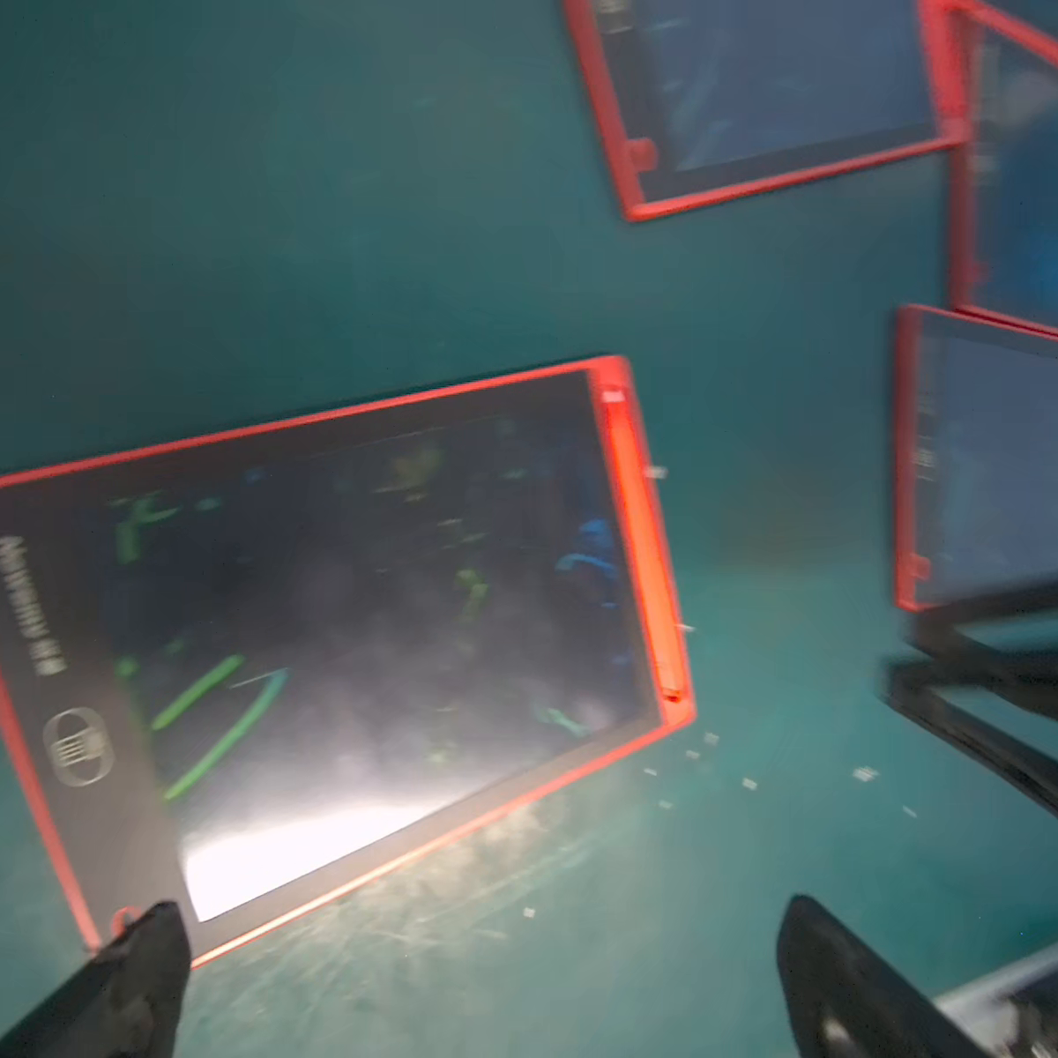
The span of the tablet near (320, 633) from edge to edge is 14.2 cm.
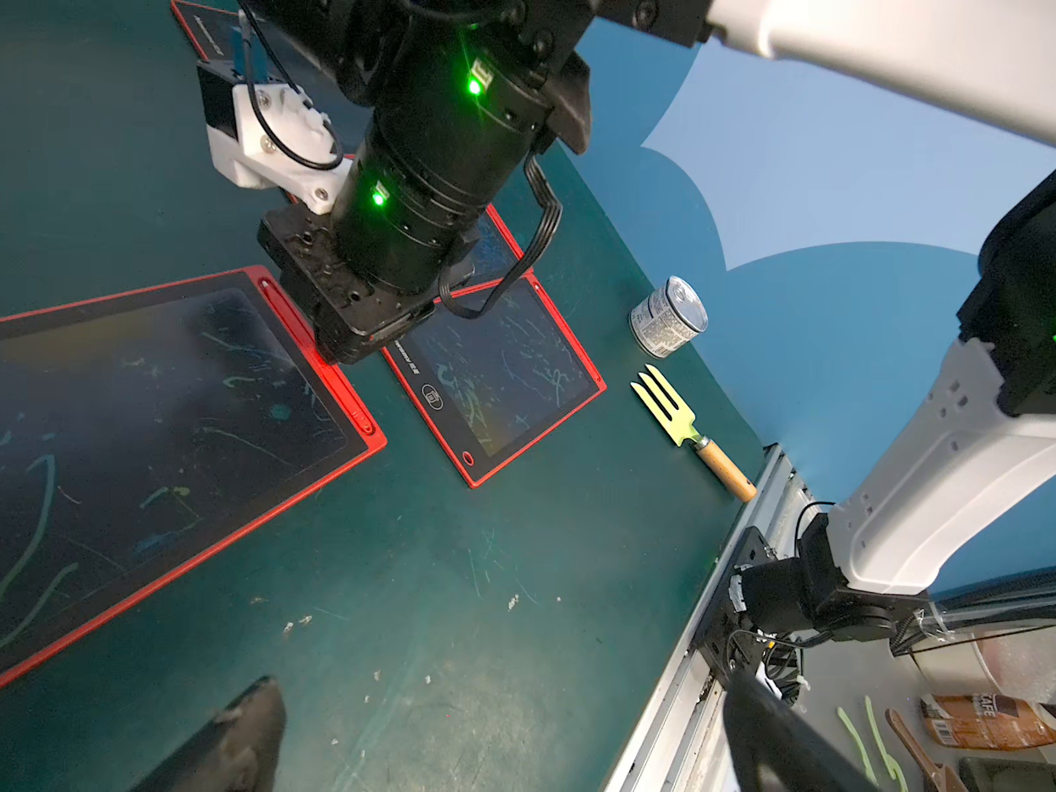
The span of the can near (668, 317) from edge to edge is 8.8 cm.
